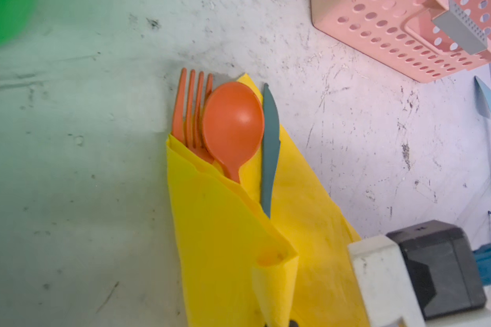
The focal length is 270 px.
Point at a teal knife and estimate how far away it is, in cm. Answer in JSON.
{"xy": [270, 159], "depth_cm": 17.8}
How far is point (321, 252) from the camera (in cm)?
19.2
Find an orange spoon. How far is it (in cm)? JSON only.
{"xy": [233, 112], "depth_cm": 15.7}
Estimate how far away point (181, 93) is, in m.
0.149
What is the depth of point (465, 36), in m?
0.215
